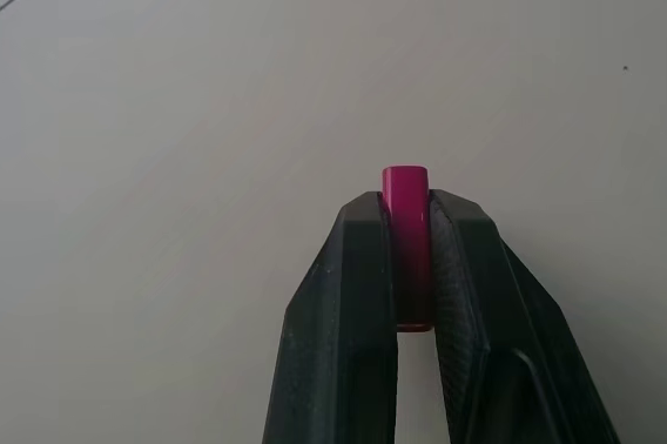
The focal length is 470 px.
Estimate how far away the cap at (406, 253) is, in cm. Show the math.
Actual size ~ 3.2 cm
Opposite edges: (404, 165), (409, 330)
Size in pixels = sqrt((409 - 404)**2 + (330 - 165)**2) = 165 px
Distance from the camera = focal length * actual size / size in pixels = 470 * 3.2 / 165 = 9.1 cm
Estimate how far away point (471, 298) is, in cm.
6.4
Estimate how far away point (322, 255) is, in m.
0.074
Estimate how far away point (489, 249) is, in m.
0.071
